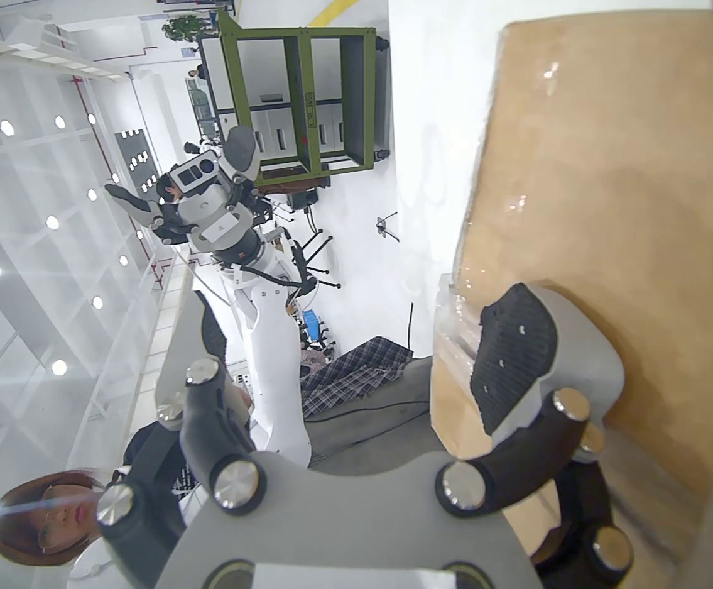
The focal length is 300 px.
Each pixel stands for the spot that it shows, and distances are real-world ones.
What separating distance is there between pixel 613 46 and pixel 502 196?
0.045 m

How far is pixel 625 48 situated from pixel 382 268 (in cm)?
214.0

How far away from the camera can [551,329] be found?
0.072 meters

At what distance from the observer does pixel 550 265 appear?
85 mm

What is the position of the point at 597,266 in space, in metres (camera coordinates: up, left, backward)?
(0.007, -0.061, -0.072)

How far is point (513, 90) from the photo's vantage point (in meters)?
0.075

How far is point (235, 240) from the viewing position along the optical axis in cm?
34.9

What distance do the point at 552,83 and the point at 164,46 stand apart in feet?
24.182

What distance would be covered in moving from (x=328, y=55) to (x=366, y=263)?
4.679ft

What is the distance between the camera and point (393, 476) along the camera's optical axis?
0.190ft

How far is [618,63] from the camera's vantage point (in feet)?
0.169

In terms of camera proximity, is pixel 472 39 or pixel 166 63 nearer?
pixel 472 39

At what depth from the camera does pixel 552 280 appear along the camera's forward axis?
8.6 centimetres

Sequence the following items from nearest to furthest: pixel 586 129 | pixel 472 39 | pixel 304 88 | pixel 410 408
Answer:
1. pixel 586 129
2. pixel 472 39
3. pixel 410 408
4. pixel 304 88

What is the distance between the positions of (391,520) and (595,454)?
5.2 cm

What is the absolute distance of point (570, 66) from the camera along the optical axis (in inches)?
2.36

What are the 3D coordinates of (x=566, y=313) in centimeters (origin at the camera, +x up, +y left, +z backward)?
(-0.5, -5.5, -7.6)

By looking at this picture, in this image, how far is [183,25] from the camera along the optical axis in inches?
178.62

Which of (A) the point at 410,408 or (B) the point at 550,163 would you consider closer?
(B) the point at 550,163

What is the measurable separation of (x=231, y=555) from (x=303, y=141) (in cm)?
177.1

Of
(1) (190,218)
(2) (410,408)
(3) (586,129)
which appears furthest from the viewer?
(2) (410,408)

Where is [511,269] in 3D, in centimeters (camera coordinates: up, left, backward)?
(0.8, -5.2, -10.0)

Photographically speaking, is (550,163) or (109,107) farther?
(109,107)
